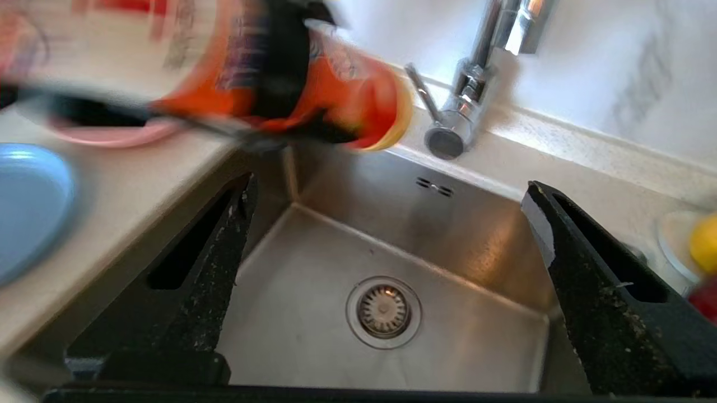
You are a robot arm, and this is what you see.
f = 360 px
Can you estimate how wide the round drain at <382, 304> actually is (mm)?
roughly 118 mm
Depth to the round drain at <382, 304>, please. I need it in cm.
roughly 57.7 cm
